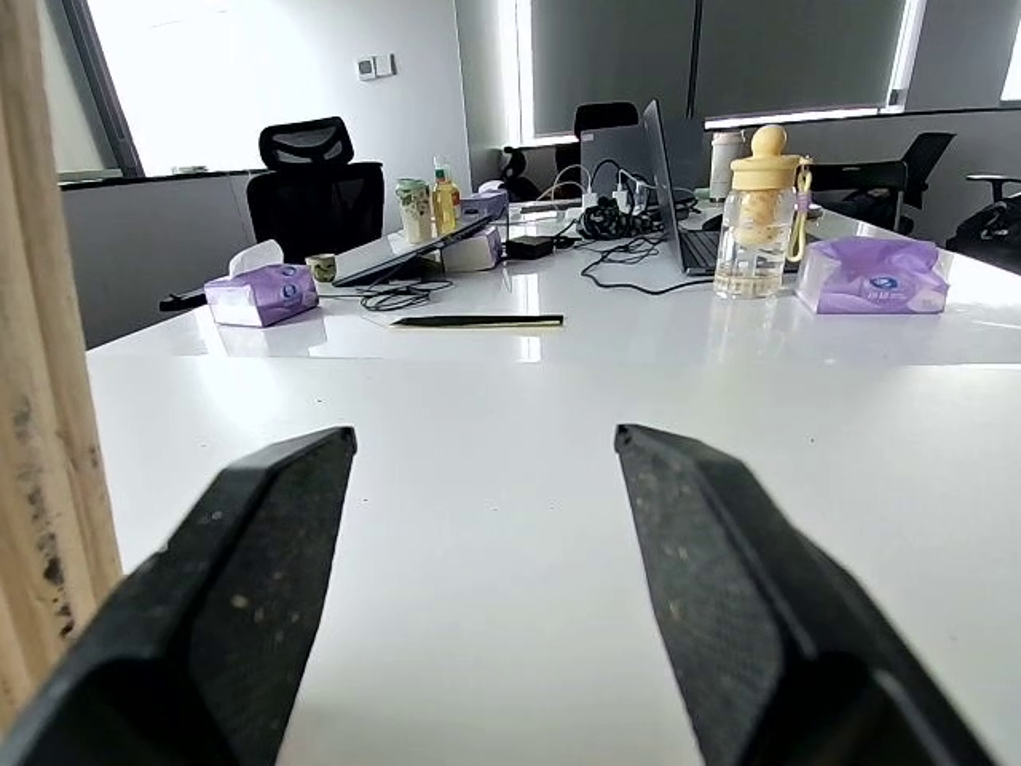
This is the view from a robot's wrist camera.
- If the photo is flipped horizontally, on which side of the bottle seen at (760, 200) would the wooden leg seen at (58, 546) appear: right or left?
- Right
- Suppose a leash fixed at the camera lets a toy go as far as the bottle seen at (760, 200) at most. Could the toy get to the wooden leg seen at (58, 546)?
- Yes
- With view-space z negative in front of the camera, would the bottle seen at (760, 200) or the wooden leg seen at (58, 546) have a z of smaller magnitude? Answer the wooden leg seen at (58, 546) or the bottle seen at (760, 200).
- The wooden leg
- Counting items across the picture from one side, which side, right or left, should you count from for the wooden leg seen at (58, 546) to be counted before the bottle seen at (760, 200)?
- Left
